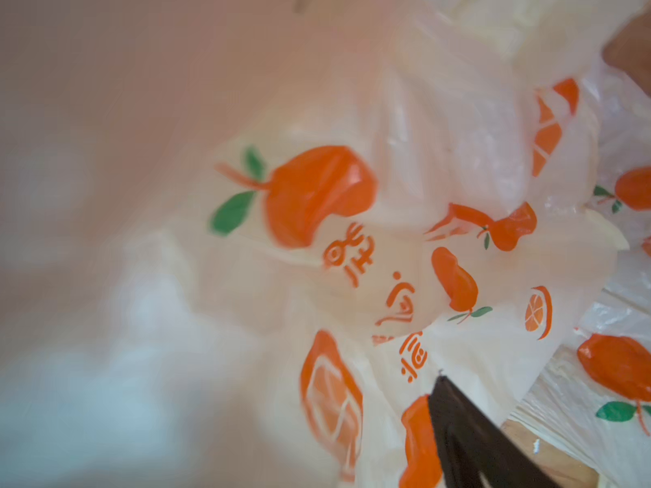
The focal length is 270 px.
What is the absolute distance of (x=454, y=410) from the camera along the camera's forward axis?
80mm

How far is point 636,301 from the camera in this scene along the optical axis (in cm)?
24.8

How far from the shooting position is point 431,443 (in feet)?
0.538

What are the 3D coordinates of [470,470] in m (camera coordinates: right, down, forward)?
(0.039, 0.058, 0.076)

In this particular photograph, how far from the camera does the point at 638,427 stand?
9.49 inches

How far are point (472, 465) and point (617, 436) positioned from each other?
0.292 m

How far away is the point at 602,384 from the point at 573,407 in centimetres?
3.1

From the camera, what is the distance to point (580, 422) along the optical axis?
25.1cm

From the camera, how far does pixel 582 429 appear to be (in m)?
0.251

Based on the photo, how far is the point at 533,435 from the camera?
25.9cm

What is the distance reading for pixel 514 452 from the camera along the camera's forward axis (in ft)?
0.216

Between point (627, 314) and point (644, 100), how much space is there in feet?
0.560

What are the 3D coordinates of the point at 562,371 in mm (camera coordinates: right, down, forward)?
(220, 110, 259)

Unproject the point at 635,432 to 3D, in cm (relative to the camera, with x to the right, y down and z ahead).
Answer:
(26.6, 15.0, 24.2)

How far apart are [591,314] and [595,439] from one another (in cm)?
10.1

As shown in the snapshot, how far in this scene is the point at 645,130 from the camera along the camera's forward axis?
19.3 centimetres
